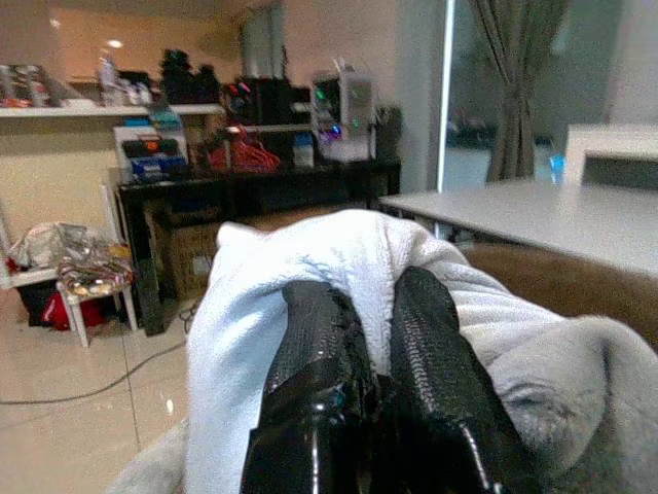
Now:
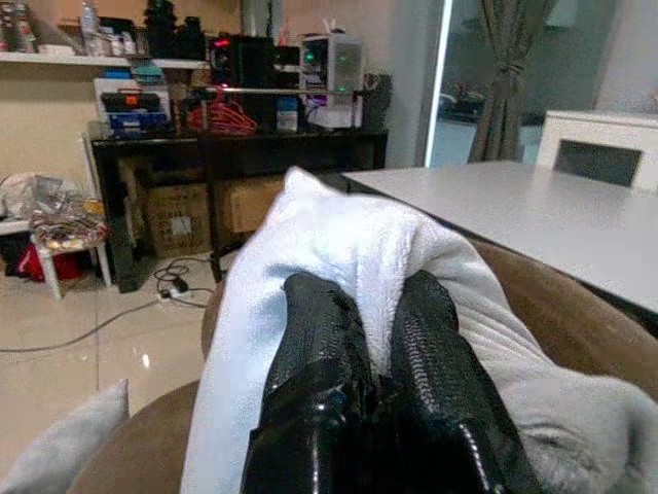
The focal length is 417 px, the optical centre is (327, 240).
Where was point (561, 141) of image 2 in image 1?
[586, 156]
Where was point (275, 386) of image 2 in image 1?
on the gripper
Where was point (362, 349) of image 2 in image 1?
on the gripper
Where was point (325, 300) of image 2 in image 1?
on the gripper
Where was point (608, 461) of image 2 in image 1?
on the gripper
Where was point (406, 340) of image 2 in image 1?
on the gripper
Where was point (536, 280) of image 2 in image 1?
[620, 282]
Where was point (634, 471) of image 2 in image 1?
on the gripper
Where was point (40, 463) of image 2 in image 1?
out of view
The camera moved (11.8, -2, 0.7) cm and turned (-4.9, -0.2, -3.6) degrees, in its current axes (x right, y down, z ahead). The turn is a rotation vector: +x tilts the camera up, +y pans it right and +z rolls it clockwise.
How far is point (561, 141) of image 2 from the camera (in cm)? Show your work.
Same point in image 1: (586, 156)
Lens distortion: small
With the camera's turn undone = (586, 156) rotated by (4.9, 0.2, 3.6) degrees = (599, 135)
Disparity in x = 599 - 561 = 38 px
Pixels from centre = 599 - 327 = 272 px
Depth = (focal length × move right - pixels from centre × move ahead) / disparity = (417 × 11.8 - 272 × 0.7) / 38 = (4920.6 - 190.4) / 38 = 4730.2 / 38 = 124.5 cm
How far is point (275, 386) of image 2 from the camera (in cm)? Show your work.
Same point in image 1: it moves with the camera, so can't triangulate
Estimated depth ≈ 6.6 cm
